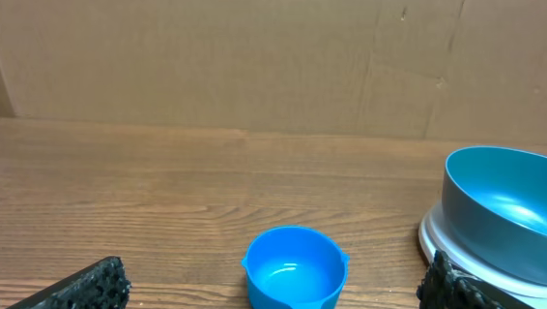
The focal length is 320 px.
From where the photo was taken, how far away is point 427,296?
0.094 metres

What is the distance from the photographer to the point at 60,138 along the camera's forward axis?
0.556 m

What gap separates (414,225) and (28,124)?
0.687 meters

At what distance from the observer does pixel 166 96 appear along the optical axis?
23.64 inches

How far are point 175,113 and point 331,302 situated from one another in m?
0.483

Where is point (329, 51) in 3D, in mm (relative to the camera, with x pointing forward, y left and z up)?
(564, -100, 183)

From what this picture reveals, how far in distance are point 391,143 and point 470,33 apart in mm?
234

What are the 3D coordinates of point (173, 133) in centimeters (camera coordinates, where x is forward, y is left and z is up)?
(59.6, 18.7, 4.0)

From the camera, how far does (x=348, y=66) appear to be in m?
0.576

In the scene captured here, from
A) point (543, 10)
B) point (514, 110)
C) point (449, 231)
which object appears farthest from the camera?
point (514, 110)

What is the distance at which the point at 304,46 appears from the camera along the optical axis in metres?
0.559

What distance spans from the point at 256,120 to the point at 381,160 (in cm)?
24.7

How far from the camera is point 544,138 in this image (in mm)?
641

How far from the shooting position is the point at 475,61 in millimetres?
572

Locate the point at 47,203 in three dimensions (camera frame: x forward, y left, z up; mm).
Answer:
(392, 280, -61)

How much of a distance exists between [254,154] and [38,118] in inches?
17.36

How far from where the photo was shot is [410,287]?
304mm

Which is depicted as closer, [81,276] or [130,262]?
[81,276]

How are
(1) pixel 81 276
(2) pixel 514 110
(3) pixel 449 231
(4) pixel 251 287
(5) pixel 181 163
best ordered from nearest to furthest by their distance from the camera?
(1) pixel 81 276 → (4) pixel 251 287 → (3) pixel 449 231 → (5) pixel 181 163 → (2) pixel 514 110

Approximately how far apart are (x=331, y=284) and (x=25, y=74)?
2.114 ft

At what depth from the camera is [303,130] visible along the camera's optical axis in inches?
24.91

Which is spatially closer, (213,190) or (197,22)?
(213,190)
